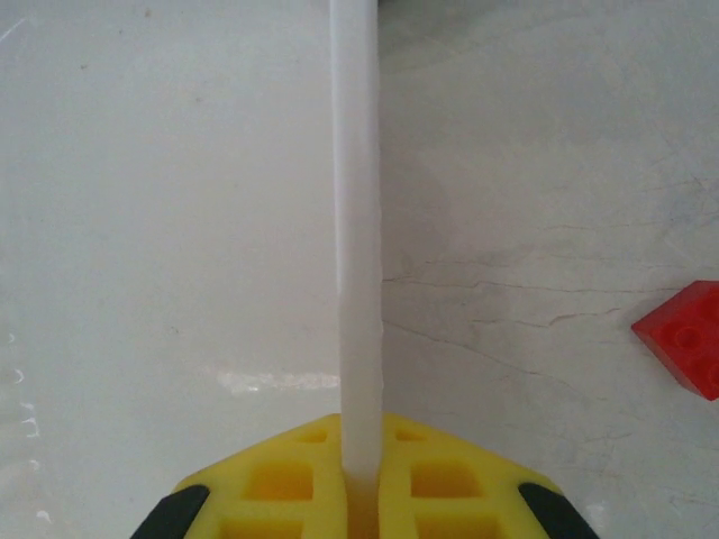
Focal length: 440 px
Query: Find the depth of pixel column 660, row 285.
Result: 17.7 cm
Query: Pixel column 519, row 218 is how far from the camera?
Result: 19.0 cm
Query: Estimate how far from the lens pixel column 402, row 366 is.
Result: 20.2 cm
Query: What's the distance to pixel column 473, row 231 from the camera position?
Result: 19.5 cm
